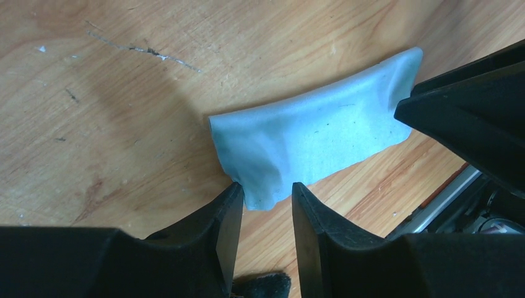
Input: I need to line up with the cloth seen at 309,143. How far sideways? Answer in millimeters. Reply in plain English.
Output: Around 26 mm to the right.
Input: How far does the arm still need to advance before the fingertips are even with the cloth seen at 309,143? Answer in millimeters. Reply in plain English.
Output: 25 mm ahead.
